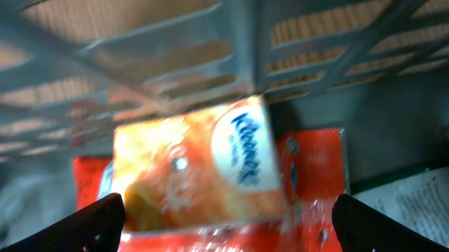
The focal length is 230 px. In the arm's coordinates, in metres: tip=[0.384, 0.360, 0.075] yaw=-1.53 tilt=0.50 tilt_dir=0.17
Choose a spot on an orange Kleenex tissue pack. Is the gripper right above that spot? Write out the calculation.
Orange Kleenex tissue pack: pixel (197, 179)
Spot straight below the gripper: (223, 206)
Offset right in the image ≈ -0.011 m
Offset up in the image ≈ 0.012 m
Image right, in the arm's axes = (cos(yaw), sin(yaw)) = (cos(-1.53), sin(-1.53)) = (0.041, -0.999)
Image up, in the arm's axes = (-sin(yaw), cos(yaw)) = (0.999, 0.041)
Move = offset right × image right + offset up × image up = -0.011 × (0.041, -0.999) + 0.012 × (0.999, 0.041) = (0.012, 0.011) m
Target = tip + move = (0.384, 0.360) + (0.012, 0.011) = (0.396, 0.371) m
Distance to move = √(0.012² + 0.011²) = 0.016 m
Lined up (within 0.02 m)? 0.016 < 0.02, so yes
